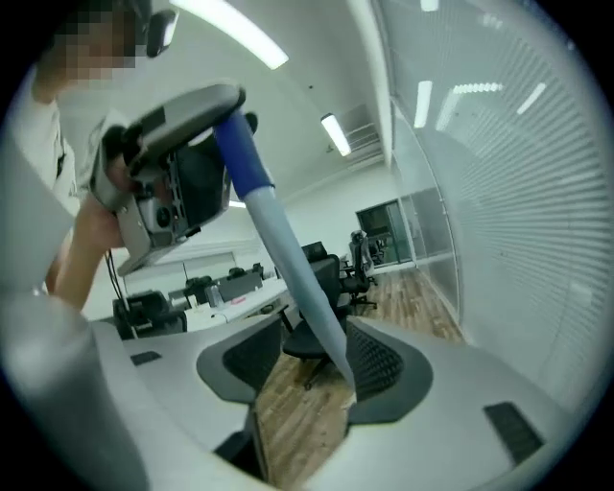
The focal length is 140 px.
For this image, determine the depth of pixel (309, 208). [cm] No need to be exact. 465
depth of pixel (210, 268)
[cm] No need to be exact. 457
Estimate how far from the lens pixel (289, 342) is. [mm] 1082
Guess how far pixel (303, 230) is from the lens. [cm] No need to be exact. 485
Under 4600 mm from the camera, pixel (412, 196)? Yep.
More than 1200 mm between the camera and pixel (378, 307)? Yep.
